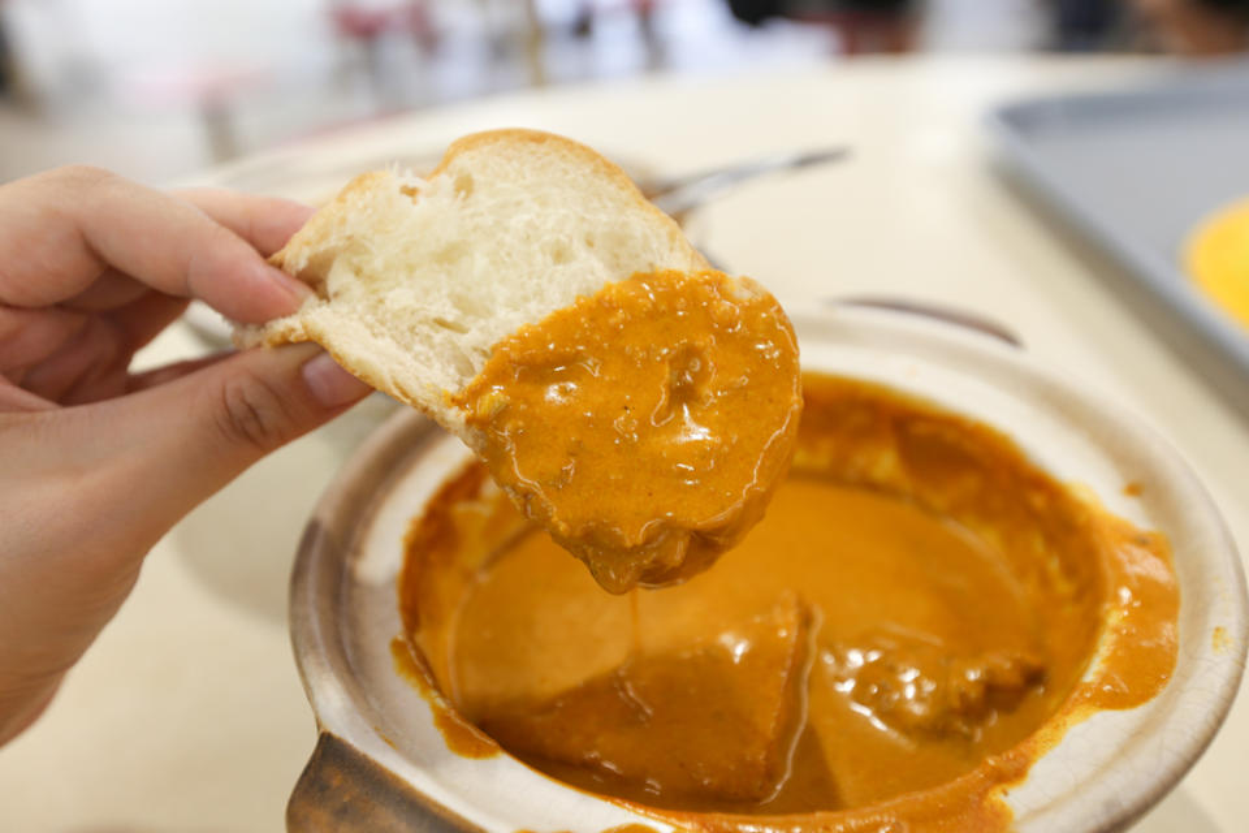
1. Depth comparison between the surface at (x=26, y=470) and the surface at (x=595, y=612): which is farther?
The farther one is the surface at (x=595, y=612).
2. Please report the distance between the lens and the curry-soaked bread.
It's roughly 245 millimetres from the lens.
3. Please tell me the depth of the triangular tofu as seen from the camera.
That's 246 millimetres.
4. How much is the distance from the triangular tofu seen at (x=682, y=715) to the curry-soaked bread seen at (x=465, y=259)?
Just about 95 millimetres.
